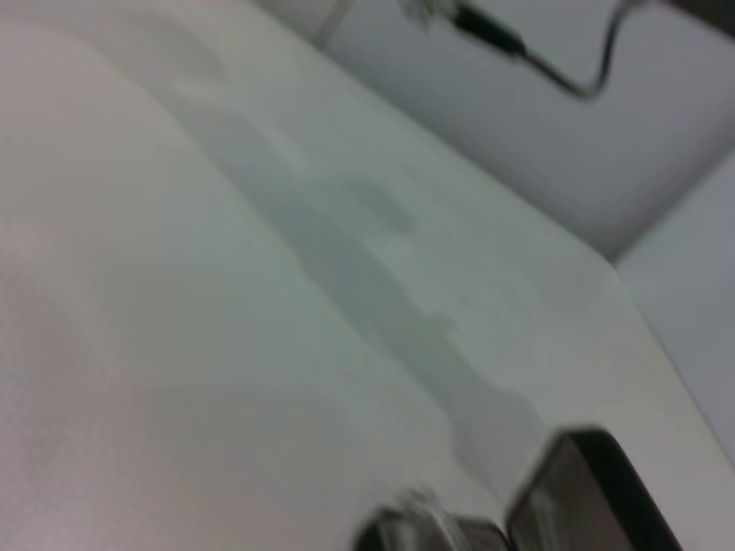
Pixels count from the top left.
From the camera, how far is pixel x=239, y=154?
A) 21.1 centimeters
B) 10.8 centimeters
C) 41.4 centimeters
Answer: C
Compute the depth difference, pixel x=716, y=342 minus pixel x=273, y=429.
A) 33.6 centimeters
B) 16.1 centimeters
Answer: A
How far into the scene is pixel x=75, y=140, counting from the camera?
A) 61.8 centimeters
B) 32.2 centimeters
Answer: B
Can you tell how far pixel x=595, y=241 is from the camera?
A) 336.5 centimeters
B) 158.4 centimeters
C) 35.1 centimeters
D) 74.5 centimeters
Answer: D
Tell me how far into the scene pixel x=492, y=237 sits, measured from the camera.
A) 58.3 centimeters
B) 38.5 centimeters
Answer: A
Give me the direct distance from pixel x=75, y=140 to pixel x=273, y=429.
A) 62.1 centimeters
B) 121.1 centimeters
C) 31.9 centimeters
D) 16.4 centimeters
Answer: D
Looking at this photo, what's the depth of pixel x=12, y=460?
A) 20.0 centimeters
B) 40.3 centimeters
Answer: A
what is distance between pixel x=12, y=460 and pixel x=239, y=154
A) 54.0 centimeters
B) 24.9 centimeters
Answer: B
